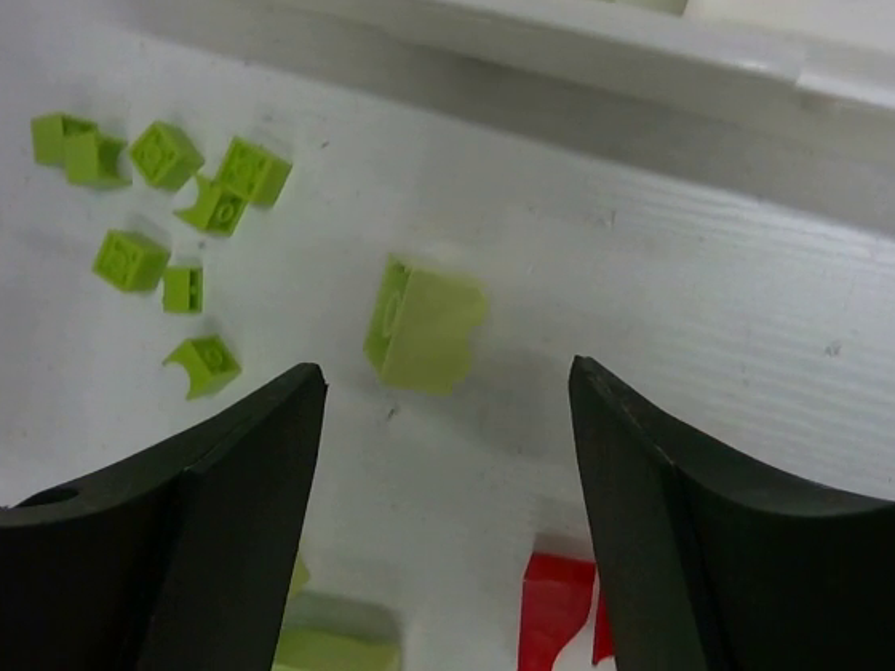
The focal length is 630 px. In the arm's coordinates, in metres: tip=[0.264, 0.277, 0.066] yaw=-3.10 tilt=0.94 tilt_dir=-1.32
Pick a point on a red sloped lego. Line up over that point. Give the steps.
Red sloped lego: at (558, 583)
Where the gripper would land: (466, 367)
Gap right in the image ~ 0.022 m
Gap up in the image ~ -0.060 m
Image right, in the arm's axes = (cos(yaw), sin(yaw)) = (cos(-3.10), sin(-3.10)) = (-0.999, -0.042)
Image up, in the arm's axes = (-sin(yaw), cos(yaw)) = (0.042, -0.999)
Move = gap right * image right + gap up * image up = 0.022 * (-0.999, -0.042) + (-0.060) * (0.042, -0.999) = (-0.024, 0.059) m
New position = tip + move = (0.264, 0.277) + (-0.024, 0.059) = (0.240, 0.336) m
Distance to move = sqrt((-0.024)**2 + 0.059**2) = 0.064 m
Lined up to begin with (within 0.02 m)? 0.064 >= 0.02, so no
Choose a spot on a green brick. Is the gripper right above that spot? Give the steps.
Green brick: at (130, 259)
Where the gripper would land: (466, 367)
Gap right in the image ~ -0.117 m
Gap up in the image ~ 0.034 m
Image right, in the arm's axes = (cos(yaw), sin(yaw)) = (cos(-3.10), sin(-3.10)) = (-0.999, -0.042)
Image up, in the arm's axes = (-sin(yaw), cos(yaw)) = (0.042, -0.999)
Move = gap right * image right + gap up * image up = -0.117 * (-0.999, -0.042) + 0.034 * (0.042, -0.999) = (0.118, -0.029) m
New position = tip + move = (0.264, 0.277) + (0.118, -0.029) = (0.382, 0.248) m
Distance to move = sqrt(0.118**2 + (-0.029)**2) = 0.122 m
Lined up (within 0.02 m)? 0.122 >= 0.02, so no
